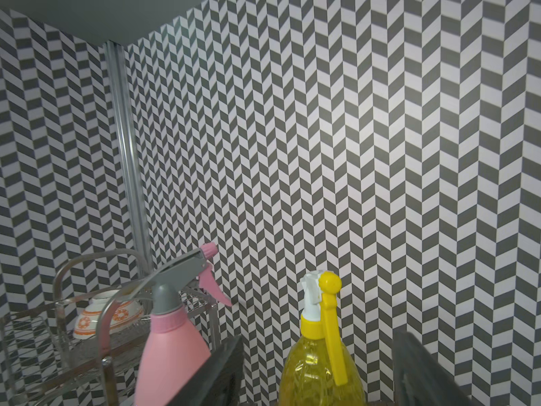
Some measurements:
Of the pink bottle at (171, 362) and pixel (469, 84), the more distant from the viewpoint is pixel (469, 84).
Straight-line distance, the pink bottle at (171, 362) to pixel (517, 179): 0.447 m.
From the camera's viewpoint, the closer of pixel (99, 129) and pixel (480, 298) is pixel (480, 298).
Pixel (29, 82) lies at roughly 0.590 m from the camera.
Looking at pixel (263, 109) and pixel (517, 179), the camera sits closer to pixel (517, 179).
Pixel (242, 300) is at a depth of 0.549 m.
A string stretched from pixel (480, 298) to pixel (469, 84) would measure 0.281 m.
